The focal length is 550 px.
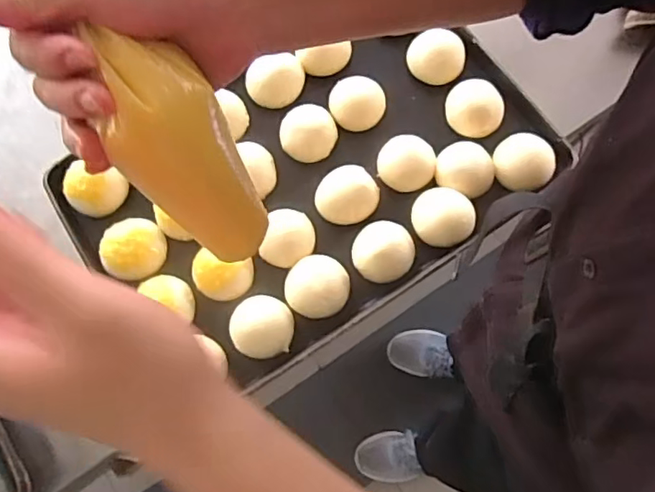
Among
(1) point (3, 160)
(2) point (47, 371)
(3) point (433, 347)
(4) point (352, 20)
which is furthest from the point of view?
(3) point (433, 347)

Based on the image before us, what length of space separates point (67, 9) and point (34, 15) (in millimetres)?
16

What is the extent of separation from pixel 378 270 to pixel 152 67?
0.45 metres

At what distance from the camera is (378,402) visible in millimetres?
1584

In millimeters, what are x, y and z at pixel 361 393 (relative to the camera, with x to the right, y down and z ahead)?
(99, 425, 1598)

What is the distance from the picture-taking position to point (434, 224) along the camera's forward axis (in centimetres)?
69.2

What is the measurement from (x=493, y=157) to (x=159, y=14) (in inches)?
21.00

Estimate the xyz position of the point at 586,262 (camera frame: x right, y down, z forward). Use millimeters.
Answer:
(140, 9, 298)

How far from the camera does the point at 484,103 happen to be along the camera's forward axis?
2.373ft

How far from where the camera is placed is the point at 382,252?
67.3cm

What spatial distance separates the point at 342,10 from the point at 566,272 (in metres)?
0.20

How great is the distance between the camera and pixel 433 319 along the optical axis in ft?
5.01

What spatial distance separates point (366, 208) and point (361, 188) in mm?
27

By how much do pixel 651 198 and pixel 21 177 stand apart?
2.490ft

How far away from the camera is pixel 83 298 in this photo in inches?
8.40

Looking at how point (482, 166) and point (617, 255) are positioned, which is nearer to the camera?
point (617, 255)

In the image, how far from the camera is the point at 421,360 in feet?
4.68

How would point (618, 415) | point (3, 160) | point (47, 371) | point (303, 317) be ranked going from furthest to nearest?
point (3, 160) → point (303, 317) → point (618, 415) → point (47, 371)

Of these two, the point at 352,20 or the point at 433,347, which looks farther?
the point at 433,347

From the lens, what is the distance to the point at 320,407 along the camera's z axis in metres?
1.58

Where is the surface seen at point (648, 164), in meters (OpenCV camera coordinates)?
(0.156, -0.039, 0.267)

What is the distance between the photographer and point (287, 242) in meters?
0.68

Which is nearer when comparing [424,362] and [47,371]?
[47,371]
